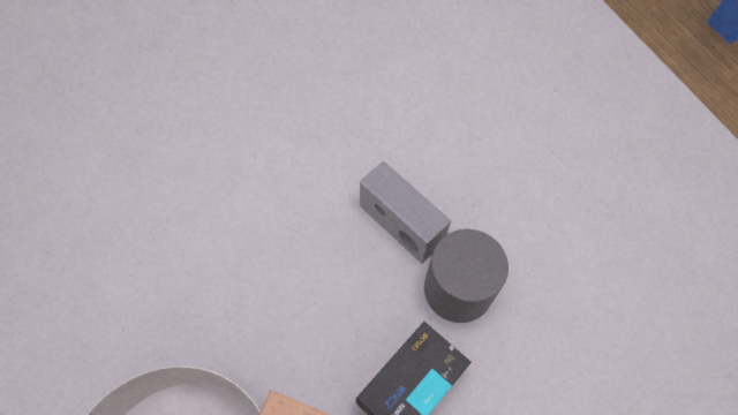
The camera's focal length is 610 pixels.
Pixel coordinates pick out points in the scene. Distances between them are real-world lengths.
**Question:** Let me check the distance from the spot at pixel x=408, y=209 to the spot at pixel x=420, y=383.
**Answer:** ~13 centimeters.

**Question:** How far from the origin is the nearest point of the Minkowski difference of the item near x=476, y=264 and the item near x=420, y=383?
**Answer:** ~2 centimeters.

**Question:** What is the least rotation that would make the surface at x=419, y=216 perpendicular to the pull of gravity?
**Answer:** ~0 deg.

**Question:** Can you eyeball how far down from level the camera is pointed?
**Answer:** ~64 deg.

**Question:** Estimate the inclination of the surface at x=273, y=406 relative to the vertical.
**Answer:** ~90 deg.

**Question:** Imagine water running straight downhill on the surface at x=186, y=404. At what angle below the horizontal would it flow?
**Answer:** ~0 deg.

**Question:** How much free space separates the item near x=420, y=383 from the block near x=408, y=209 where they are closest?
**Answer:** ~6 centimeters.

